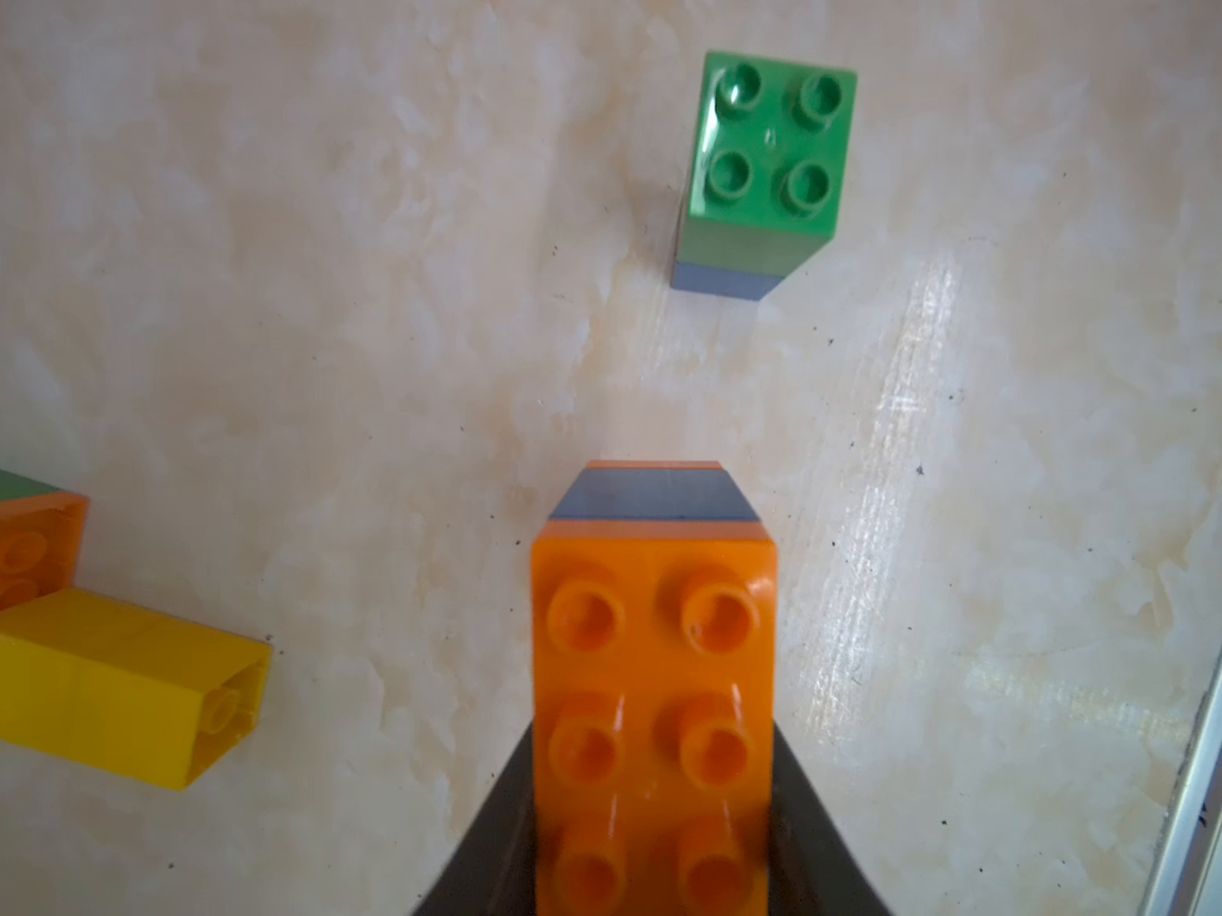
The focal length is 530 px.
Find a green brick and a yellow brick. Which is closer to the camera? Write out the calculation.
Green brick: at (774, 110), depth ≈ 10.8 cm
Yellow brick: at (96, 681), depth ≈ 16.5 cm
Compare the depths: 10.8 < 16.5
Closer: green brick
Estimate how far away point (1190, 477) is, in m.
0.192
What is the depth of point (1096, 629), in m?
0.196
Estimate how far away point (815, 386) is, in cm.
19.0
